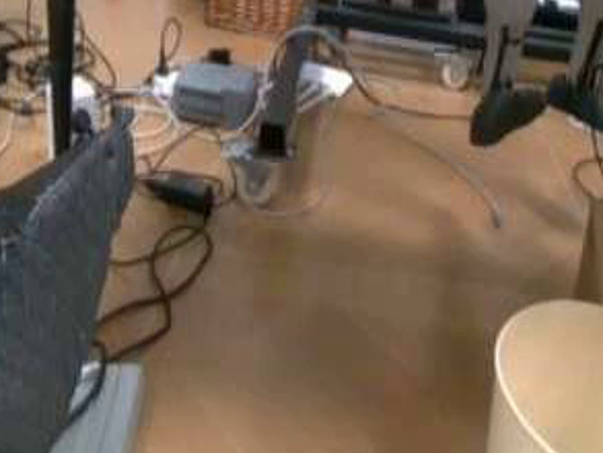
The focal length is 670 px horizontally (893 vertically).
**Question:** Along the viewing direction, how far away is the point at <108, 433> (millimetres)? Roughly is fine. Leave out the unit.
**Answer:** 845

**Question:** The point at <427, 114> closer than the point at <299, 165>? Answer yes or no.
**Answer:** no

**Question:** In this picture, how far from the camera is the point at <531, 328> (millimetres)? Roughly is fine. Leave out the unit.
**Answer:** 697

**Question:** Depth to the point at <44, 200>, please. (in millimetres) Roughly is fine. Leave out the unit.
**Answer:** 96

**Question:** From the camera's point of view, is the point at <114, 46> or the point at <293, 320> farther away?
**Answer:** point at <114, 46>

